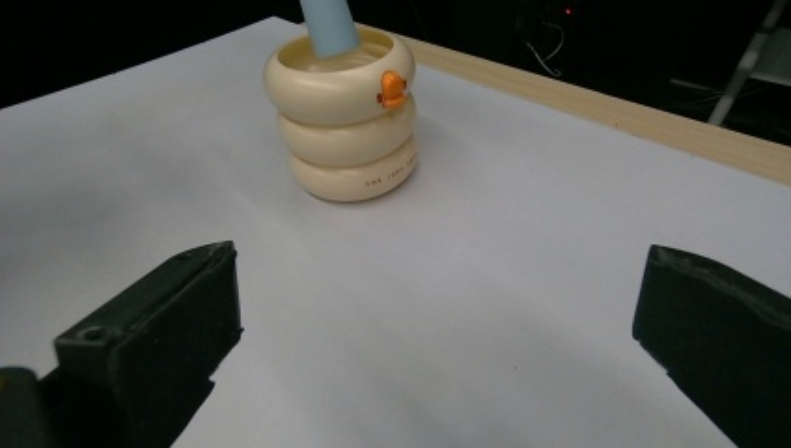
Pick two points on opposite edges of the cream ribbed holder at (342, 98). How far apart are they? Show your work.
True size ≈ 9.4 cm
Edge pixels: (279, 125), (414, 107)
Size in the image = √((414 − 279)² + (125 − 107)²) = 136 px
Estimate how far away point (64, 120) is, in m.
0.445
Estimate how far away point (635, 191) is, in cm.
29.1
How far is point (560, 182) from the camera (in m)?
0.304
